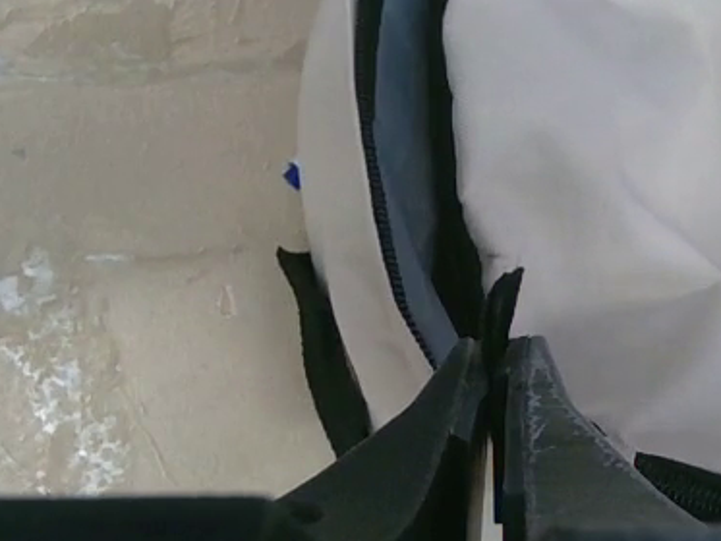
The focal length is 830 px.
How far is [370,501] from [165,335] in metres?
0.206

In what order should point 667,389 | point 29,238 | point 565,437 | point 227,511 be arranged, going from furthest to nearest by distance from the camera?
point 29,238, point 667,389, point 565,437, point 227,511

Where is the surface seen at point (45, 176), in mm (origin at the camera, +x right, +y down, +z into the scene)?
(-91, -29, 272)

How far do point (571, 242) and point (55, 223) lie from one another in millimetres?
154

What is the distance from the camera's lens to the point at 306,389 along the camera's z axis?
28.4 cm

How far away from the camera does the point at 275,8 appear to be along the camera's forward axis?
0.282 meters

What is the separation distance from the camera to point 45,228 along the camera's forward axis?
27.2cm

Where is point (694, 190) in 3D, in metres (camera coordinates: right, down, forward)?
(0.114, -0.027, 0.269)

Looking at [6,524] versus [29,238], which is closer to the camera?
[6,524]

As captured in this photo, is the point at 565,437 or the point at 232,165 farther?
the point at 232,165

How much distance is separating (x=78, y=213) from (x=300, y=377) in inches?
3.29

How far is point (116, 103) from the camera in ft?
0.901

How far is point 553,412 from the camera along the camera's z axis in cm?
10.3

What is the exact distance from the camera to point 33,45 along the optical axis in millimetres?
271

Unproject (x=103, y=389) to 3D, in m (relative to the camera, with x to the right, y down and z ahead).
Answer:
(-0.074, 0.035, 0.274)

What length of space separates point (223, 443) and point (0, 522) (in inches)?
9.75

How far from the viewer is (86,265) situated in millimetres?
274

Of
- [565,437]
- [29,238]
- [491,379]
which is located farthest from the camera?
[29,238]

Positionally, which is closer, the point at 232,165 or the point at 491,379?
the point at 491,379

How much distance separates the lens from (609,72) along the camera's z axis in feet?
0.850

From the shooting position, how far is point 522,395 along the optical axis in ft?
0.362

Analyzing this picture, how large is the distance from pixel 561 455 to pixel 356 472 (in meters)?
0.022

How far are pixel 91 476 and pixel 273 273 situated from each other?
3.10 inches
